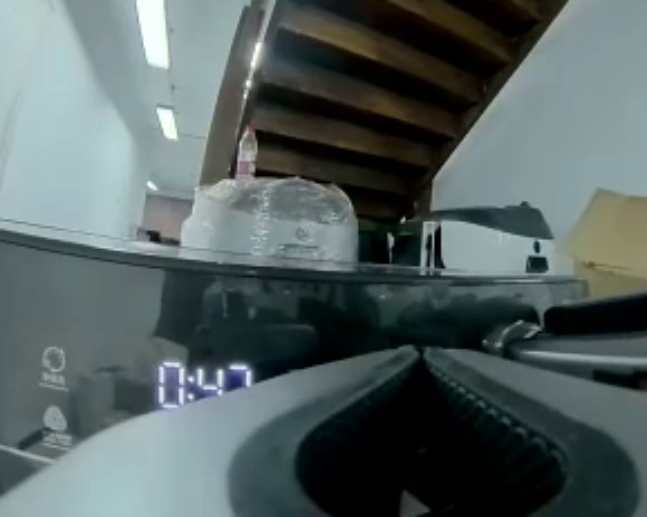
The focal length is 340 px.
<question>Depth of the spot at column 527, row 57 from the viewer? Give it in m.</question>
<answer>1.36 m.</answer>
<question>In terms of distance from the camera, by what margin does the spot at column 209, row 61 exceed the spot at column 415, row 231? Give it in m.</question>
<answer>1.42 m.</answer>
<question>how far away is the spot at column 104, row 151 from the camera in this shot
Give it in m.</question>
<answer>3.18 m.</answer>
<question>Can you tell how far the spot at column 224, row 48 is from the camera? Give it in m.</question>
<answer>2.58 m.</answer>
<question>The spot at column 249, row 374 is how far from the camera? Give it in m.</question>
<answer>0.16 m.</answer>
<question>How far are the spot at column 224, row 48 and the spot at column 104, row 151 from each other? Give it in m.</question>
<answer>1.65 m.</answer>
<question>Estimate the real-world distance between the spot at column 527, row 57 and the spot at column 218, row 164. Give it in m.</question>
<answer>1.77 m.</answer>
